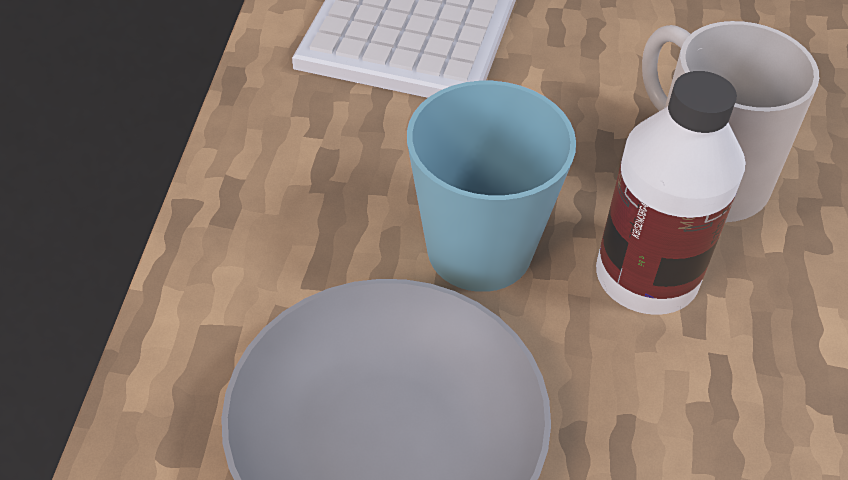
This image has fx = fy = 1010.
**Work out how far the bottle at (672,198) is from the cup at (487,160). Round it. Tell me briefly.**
I'd say 13 cm.

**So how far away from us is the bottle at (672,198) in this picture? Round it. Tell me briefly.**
50 cm from the camera.

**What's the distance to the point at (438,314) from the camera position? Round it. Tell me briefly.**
It's 54 cm away.

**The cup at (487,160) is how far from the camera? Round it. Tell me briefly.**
About 59 cm.

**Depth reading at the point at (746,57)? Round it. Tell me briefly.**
61 cm, roughly.

